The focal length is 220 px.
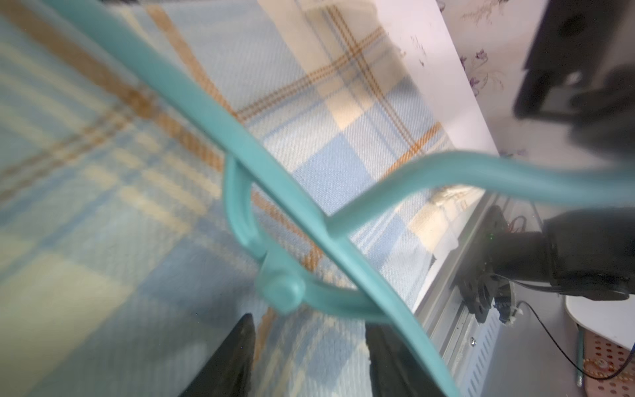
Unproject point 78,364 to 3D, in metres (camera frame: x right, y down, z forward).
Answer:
(-0.085, 0.057, 0.079)

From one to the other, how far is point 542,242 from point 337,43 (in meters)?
0.335

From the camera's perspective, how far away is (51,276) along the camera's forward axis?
7.4cm

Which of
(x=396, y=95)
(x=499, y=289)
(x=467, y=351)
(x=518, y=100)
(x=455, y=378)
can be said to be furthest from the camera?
(x=499, y=289)

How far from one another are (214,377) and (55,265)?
2.57 inches

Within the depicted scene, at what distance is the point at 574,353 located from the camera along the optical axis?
1.607 feet

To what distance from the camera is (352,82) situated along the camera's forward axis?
0.195 meters

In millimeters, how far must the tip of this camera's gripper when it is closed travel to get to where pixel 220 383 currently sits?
43

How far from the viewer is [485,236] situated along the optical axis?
1.139 ft

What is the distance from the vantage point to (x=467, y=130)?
0.414 meters

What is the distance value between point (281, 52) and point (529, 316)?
1.833 feet

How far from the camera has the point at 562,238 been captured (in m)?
0.265

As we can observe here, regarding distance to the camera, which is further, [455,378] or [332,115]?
[455,378]

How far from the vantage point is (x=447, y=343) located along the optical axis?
10.08 inches

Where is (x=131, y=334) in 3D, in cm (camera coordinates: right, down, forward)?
(-7.2, 5.2, 8.8)

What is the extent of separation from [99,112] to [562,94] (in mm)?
175

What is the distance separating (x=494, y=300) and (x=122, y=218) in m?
0.449

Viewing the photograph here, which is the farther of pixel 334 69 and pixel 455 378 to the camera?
pixel 455 378

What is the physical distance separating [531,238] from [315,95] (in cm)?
33.7

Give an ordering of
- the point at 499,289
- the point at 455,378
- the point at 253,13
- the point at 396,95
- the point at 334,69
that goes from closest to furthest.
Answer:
1. the point at 253,13
2. the point at 334,69
3. the point at 396,95
4. the point at 455,378
5. the point at 499,289

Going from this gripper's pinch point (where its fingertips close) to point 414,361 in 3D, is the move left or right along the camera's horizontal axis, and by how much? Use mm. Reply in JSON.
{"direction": "right", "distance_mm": 30}

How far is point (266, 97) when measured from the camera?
0.144m

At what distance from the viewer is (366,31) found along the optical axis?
20.2 cm

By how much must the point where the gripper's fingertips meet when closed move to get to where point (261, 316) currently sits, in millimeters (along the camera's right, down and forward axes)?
(-29, 11, 26)

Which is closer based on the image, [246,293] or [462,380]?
[246,293]

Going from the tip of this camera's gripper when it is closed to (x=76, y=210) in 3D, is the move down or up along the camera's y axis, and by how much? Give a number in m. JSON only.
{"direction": "up", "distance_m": 0.046}

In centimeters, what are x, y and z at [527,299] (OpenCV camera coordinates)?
(39.1, 17.7, 40.5)
